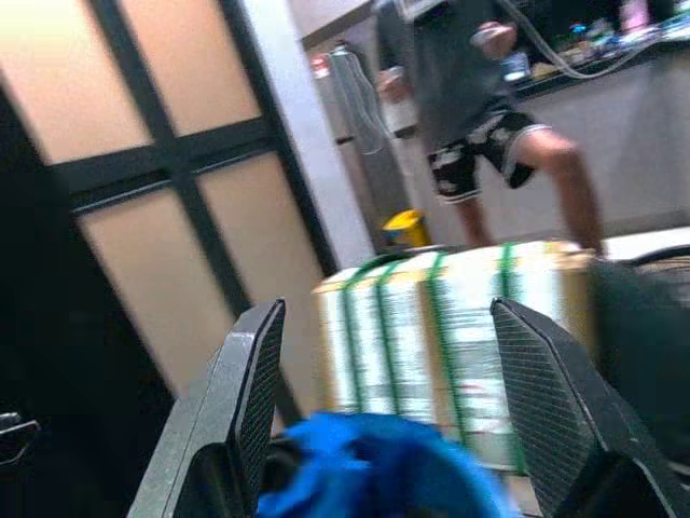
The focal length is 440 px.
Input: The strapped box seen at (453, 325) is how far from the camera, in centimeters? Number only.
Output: 35
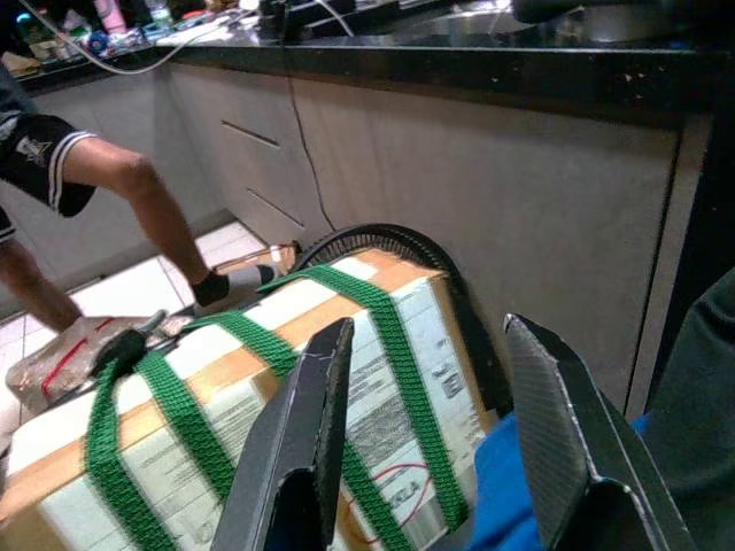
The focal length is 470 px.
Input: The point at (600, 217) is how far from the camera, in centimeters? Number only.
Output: 46
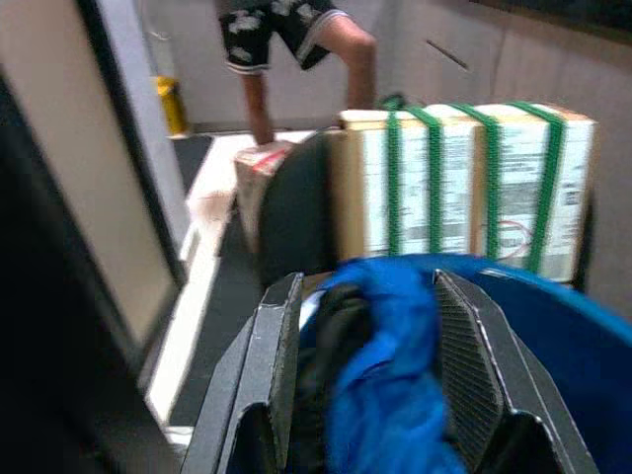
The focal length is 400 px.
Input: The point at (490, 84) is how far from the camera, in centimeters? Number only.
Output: 104
